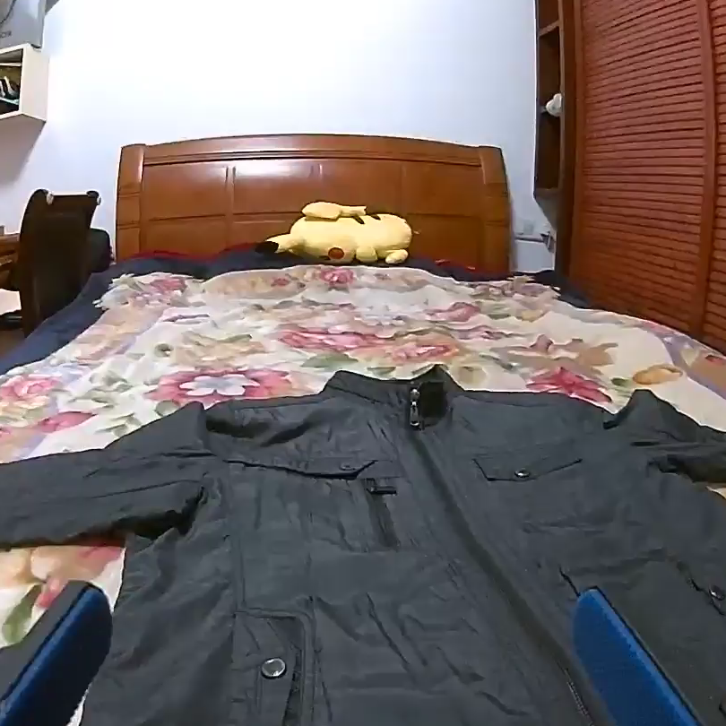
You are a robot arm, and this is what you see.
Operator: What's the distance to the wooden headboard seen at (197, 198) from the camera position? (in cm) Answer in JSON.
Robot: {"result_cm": 181.1}
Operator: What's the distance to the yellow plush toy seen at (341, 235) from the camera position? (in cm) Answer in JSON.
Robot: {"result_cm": 170.2}
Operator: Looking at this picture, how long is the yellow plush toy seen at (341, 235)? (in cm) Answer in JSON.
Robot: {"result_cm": 38.9}
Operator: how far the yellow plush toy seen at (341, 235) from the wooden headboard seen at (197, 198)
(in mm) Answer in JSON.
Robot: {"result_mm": 568}
